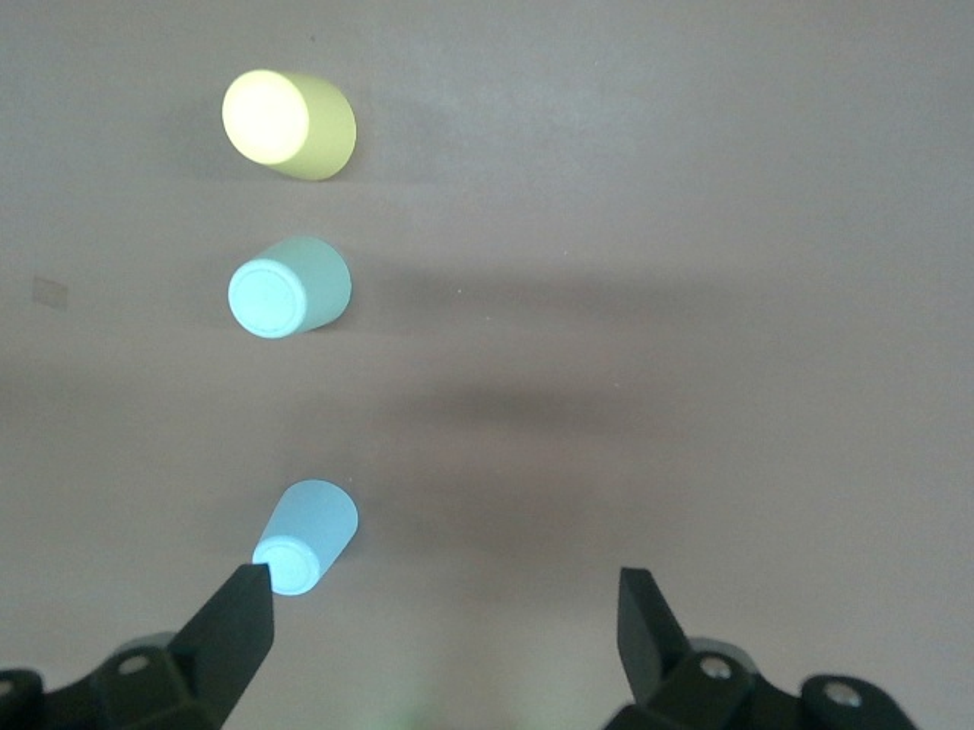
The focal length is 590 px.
Answer right or left: which side of the gripper is the yellow cup @ column 289, row 122 on in the image? Left
If the gripper were moved 57 cm forward, would its fingertips stop short of the yellow cup @ column 289, row 122? No
Should the gripper be moved down or up in the picture so that it moves away from the light blue cup @ column 292, row 289? Down
gripper close to the light blue cup @ column 292, row 289: should it move right or left to line up? Left
Please state whether the light blue cup @ column 292, row 289 is down or up from the yellow cup @ column 289, row 122 in the image frame. Down
